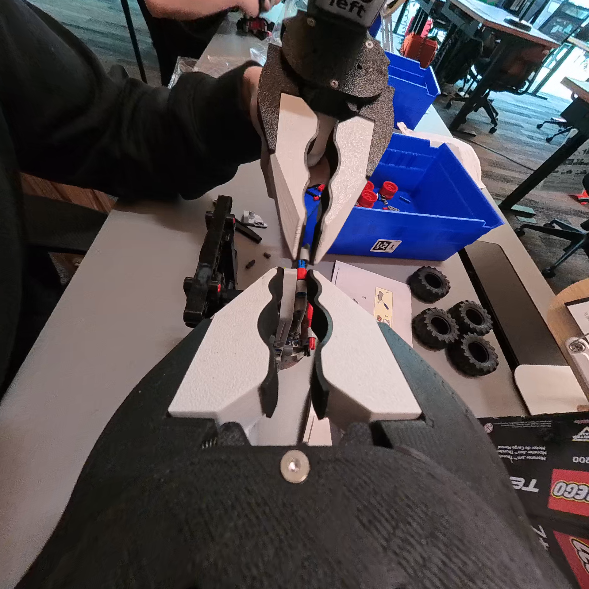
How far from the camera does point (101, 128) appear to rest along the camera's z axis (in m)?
0.278

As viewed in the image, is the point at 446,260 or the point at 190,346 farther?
the point at 446,260

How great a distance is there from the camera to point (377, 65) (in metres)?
0.164

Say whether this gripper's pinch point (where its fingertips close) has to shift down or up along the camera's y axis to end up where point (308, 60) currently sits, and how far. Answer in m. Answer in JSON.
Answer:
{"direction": "up", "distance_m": 0.131}

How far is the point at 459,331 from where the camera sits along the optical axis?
35.3 cm

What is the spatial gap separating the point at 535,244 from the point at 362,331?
100.35 inches

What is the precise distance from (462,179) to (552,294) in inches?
10.79

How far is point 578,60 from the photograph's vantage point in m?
3.878

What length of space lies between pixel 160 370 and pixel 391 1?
1.244 m

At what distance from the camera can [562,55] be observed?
12.756 ft

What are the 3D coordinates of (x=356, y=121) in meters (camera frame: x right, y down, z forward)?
(0.040, -0.114, 0.162)

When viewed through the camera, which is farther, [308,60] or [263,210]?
[263,210]

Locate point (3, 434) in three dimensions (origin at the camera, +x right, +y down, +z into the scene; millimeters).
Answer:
(-246, 118, 209)

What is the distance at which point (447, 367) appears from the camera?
1.088 feet

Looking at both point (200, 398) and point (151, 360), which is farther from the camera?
point (151, 360)

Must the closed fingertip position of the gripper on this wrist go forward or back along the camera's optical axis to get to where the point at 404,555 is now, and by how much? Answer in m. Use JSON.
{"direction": "back", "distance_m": 0.113}

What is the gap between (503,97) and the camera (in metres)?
3.776

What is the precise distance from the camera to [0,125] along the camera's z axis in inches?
8.72

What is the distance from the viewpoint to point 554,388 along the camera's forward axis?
0.343 metres

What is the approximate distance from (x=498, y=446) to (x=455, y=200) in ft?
1.223

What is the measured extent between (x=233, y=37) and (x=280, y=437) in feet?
3.722

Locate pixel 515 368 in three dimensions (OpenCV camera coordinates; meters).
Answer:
(0.312, 0.105, 0.349)

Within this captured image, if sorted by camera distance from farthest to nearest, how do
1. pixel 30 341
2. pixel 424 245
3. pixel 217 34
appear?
pixel 217 34 → pixel 424 245 → pixel 30 341

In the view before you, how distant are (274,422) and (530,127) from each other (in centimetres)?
502.6

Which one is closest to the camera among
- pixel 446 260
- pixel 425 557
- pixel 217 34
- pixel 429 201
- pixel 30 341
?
pixel 425 557

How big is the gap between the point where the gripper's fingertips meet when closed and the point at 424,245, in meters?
0.320

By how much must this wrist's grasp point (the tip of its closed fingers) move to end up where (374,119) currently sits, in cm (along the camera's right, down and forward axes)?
(5.3, -10.3, 1.2)
